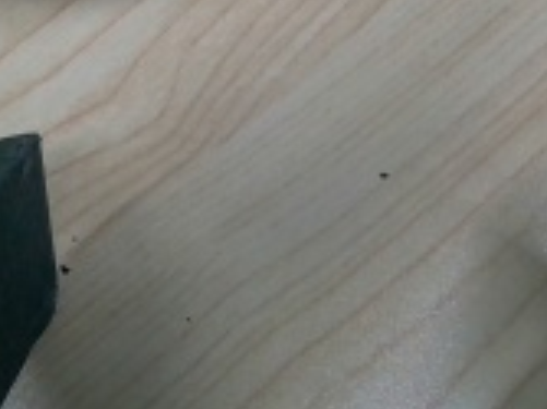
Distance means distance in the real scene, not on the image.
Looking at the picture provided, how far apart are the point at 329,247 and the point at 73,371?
0.04 metres

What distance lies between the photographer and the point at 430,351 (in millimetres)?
101

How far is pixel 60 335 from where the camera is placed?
10.1 cm

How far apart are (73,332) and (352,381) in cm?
4.0

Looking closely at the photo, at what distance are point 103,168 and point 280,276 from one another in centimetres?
3.3

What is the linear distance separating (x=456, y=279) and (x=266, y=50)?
5.0cm

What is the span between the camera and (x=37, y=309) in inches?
3.69

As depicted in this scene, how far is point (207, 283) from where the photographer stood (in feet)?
0.34

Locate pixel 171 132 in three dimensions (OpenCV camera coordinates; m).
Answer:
(-0.016, -0.012, 0.115)

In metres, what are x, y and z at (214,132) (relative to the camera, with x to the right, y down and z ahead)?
(-0.010, -0.012, 0.115)

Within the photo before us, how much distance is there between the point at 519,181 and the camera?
0.368 feet

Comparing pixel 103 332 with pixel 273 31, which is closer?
pixel 103 332

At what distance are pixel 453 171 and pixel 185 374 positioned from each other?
0.05 m

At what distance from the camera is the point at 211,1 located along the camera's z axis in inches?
4.96

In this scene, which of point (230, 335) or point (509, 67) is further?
point (509, 67)

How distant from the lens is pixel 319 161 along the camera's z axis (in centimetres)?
11.3

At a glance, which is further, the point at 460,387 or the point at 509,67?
the point at 509,67

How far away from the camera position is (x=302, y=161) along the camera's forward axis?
11.3 centimetres

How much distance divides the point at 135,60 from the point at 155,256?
0.118 ft

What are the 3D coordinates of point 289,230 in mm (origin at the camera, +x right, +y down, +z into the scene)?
(2, 4, 108)

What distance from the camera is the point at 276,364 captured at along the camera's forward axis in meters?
0.10
